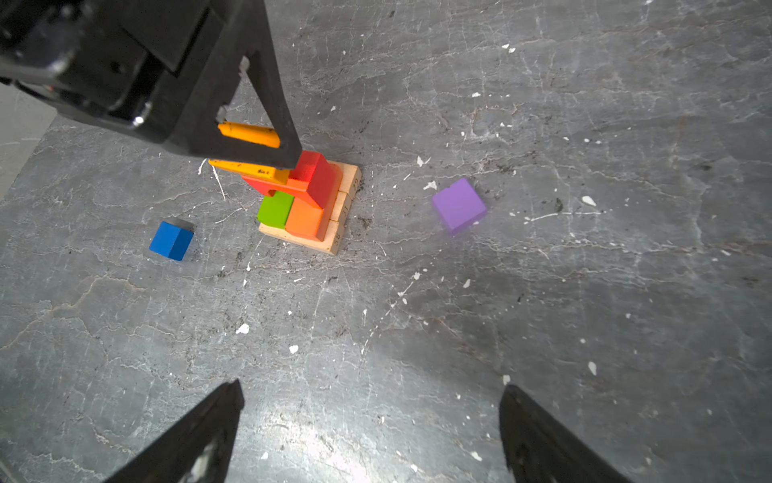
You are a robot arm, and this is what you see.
After turning the image 90 degrees clockwise, is the purple cube near [459, 207] above or below the blue block near [173, 238]?
Below

To slip past the blue block near [173, 238] without contact, should the gripper travel along the left or right part of the frame?
Right

